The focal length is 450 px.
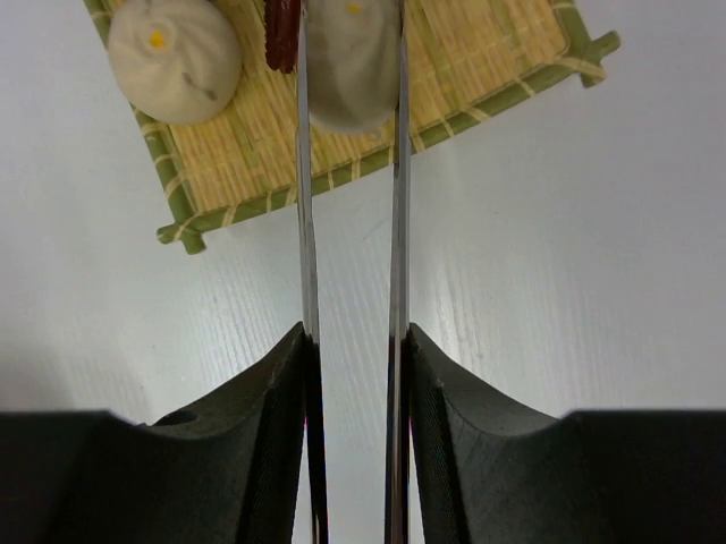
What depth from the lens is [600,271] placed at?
23.0cm

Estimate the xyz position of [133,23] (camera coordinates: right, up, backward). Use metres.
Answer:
(-0.099, 0.109, -0.191)

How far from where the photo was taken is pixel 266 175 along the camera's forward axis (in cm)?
22.5

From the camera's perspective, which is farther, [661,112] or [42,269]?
[42,269]

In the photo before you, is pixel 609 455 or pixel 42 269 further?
pixel 42 269

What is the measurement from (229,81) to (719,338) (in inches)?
11.05

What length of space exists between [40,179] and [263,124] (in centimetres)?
13.1

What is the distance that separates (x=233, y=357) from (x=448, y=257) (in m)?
0.131

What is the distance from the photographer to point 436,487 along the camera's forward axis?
0.089 meters

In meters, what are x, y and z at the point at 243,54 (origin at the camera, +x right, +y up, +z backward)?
(-0.060, 0.111, -0.223)

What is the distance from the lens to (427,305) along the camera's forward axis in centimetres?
23.9

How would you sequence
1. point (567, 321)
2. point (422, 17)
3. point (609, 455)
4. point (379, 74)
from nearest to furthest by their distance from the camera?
point (609, 455) → point (379, 74) → point (422, 17) → point (567, 321)

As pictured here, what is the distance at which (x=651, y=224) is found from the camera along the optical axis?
0.225 metres

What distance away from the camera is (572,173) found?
8.84 inches

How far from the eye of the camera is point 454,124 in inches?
8.48

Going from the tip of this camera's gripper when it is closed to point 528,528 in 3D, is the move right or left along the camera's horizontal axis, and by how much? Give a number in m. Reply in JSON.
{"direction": "right", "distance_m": 0.021}

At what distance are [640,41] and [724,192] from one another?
3.39 inches

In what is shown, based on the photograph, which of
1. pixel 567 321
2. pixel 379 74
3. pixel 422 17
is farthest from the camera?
pixel 567 321

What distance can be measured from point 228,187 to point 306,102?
89mm

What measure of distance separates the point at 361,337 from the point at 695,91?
0.207 m

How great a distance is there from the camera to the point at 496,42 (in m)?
0.210

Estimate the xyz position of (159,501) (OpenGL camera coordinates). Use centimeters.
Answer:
(-2.1, -2.4, -4.6)

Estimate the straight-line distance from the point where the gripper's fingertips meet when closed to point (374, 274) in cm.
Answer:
9.2

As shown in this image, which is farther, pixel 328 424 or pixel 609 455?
pixel 328 424

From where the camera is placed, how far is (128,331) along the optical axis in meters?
0.251

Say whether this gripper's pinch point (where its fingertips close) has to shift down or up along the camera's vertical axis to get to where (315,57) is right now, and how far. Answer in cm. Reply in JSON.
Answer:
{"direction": "up", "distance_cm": 9.1}

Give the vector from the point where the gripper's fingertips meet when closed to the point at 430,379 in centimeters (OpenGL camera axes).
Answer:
(1.7, -0.3, 5.1)
